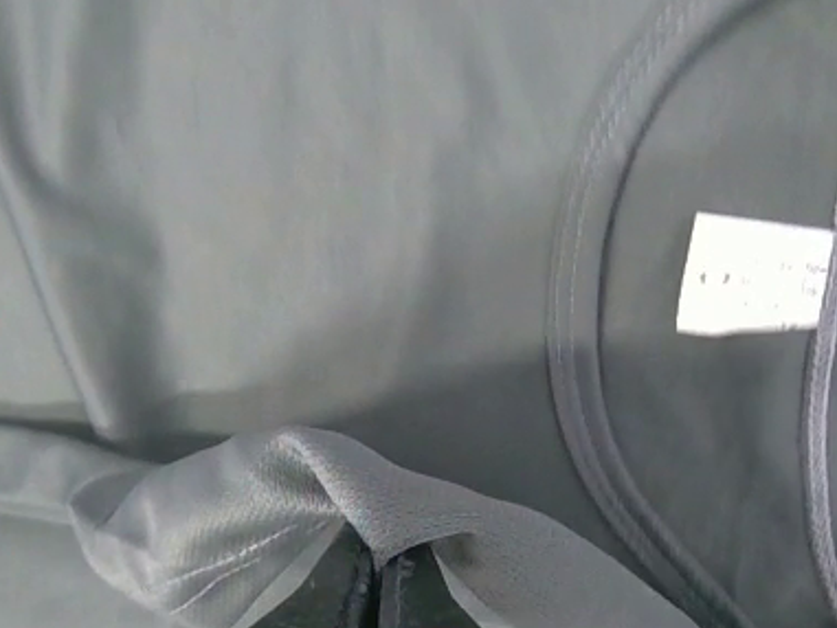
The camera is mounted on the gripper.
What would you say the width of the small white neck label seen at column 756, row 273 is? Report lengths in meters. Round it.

The small white neck label seen at column 756, row 273: about 0.03 meters.

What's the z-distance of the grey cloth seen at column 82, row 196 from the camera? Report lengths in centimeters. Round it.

Its depth is about 24 centimeters.

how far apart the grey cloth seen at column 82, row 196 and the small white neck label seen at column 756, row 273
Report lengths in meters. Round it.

0.18 meters or so.

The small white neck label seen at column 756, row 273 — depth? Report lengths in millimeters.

Close to 198 millimeters.

